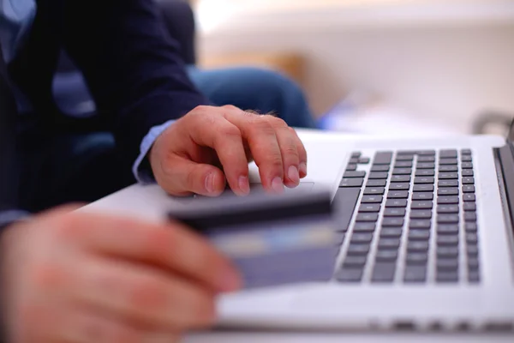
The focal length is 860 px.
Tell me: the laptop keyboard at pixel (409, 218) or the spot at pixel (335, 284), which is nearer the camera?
the spot at pixel (335, 284)

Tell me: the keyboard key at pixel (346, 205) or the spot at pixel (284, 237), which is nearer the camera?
the spot at pixel (284, 237)

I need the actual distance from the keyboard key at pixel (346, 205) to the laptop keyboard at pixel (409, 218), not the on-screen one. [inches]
They're about 2.4 in apart.

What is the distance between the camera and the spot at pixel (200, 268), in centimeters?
It's about 46.0 cm away.

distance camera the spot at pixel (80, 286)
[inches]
Close to 18.0 in.

